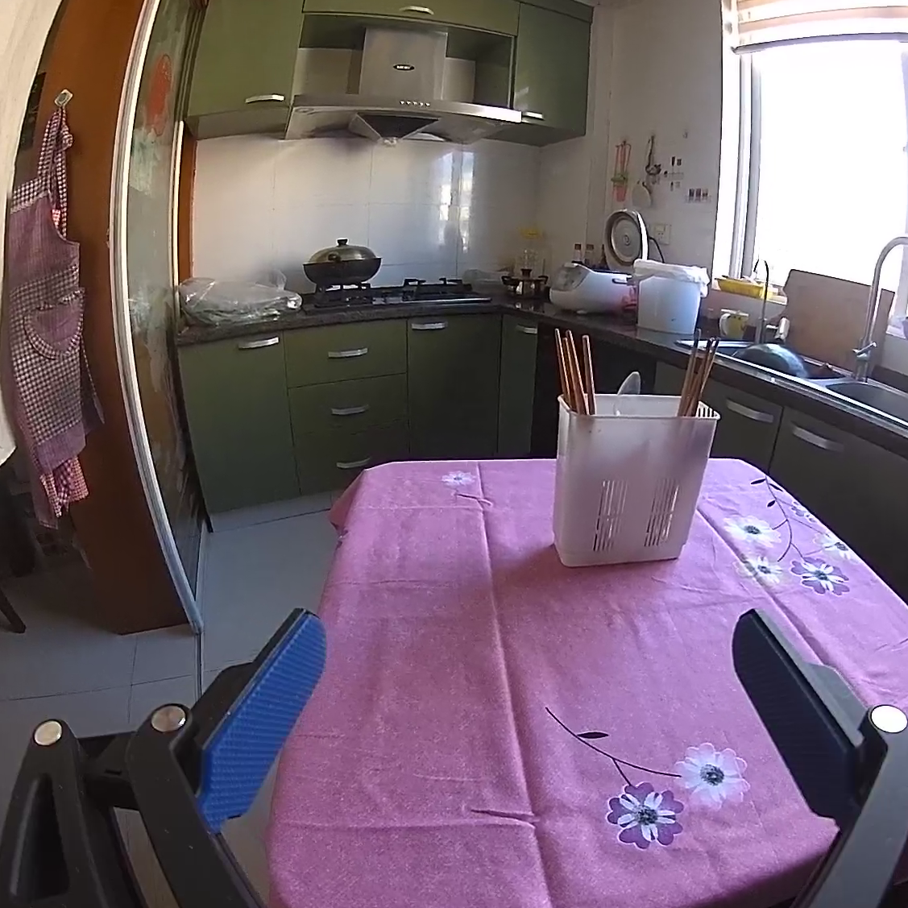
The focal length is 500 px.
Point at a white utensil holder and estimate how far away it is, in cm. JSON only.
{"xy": [628, 464], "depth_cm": 43.2}
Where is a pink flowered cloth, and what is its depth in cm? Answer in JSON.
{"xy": [530, 762], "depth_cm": 27.9}
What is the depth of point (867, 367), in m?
1.096
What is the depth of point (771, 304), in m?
1.434
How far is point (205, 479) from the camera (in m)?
1.594
